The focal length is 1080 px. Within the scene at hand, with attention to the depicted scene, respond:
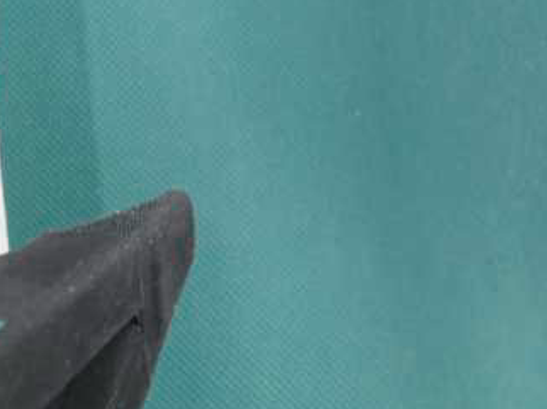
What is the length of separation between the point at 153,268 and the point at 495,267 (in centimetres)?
11.9

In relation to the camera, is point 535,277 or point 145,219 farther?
point 535,277

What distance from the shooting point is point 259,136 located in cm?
25.4

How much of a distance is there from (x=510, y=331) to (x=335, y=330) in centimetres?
4.0

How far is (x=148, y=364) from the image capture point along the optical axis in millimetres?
153

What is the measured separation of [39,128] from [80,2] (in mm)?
31

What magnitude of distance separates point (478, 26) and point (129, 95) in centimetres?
8.4

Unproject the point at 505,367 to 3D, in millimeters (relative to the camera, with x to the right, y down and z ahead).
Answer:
(53, 38, 247)

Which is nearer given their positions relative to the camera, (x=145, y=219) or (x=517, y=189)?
(x=145, y=219)

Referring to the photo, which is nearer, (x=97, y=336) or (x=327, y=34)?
(x=97, y=336)

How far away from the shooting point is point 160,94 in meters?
0.257

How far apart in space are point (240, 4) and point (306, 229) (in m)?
0.056

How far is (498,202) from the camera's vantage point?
0.819 ft

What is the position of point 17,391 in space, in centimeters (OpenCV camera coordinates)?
(-2.6, 1.9, 11.2)

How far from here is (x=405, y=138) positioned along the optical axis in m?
0.252

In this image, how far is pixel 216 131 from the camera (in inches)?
10.05

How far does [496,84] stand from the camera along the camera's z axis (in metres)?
0.252

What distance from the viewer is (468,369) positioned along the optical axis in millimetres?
248

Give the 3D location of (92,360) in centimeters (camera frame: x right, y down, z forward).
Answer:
(-2.3, 2.0, 14.3)

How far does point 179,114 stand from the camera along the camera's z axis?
256 mm
